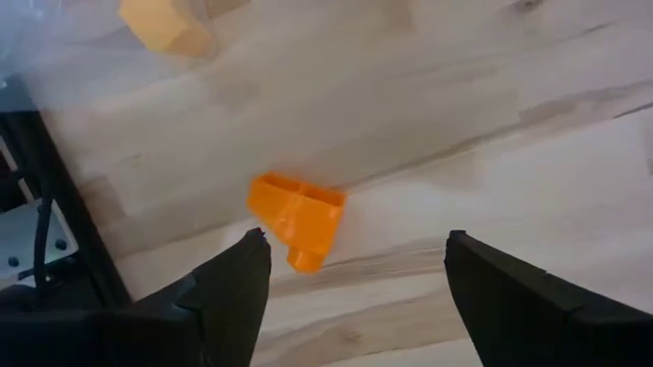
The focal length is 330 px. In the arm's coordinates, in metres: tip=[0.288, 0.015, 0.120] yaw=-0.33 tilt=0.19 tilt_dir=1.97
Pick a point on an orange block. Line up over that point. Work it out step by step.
Orange block: at (298, 218)
Where the gripper would land: (368, 176)
Offset right in the image ≈ -0.045 m
Offset up in the image ≈ -0.024 m
Image right, in the arm's axes = (cos(yaw), sin(yaw)) = (cos(-0.33), sin(-0.33)) = (0.946, -0.324)
Image up, in the arm's axes = (-sin(yaw), cos(yaw)) = (0.324, 0.946)
Move = offset right × image right + offset up × image up = -0.045 × (0.946, -0.324) + (-0.024) × (0.324, 0.946) = (-0.050, -0.008) m
New position = tip + move = (0.288, 0.015) + (-0.050, -0.008) = (0.238, 0.007) m
Length of the move = √((-0.050)² + (-0.008)²) = 0.051 m
Already lined up (within 0.02 m)? 0.051 ≥ 0.02, so no
